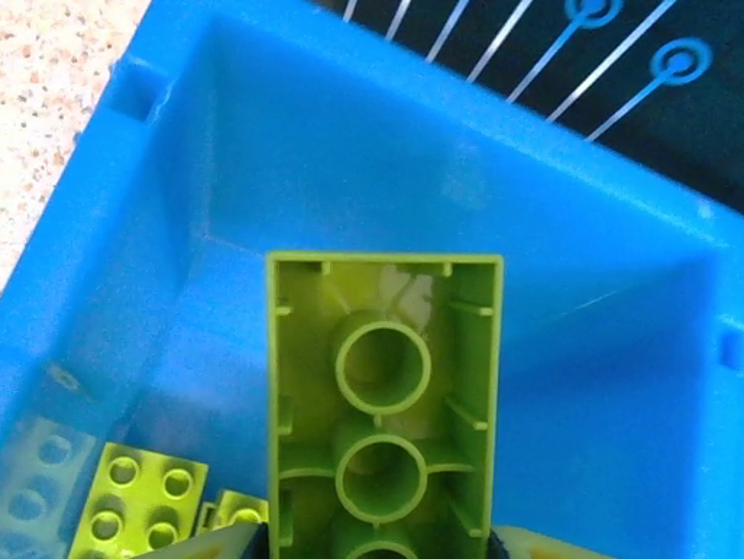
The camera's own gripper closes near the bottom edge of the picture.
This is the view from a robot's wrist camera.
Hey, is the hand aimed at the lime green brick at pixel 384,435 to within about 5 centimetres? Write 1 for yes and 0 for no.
1

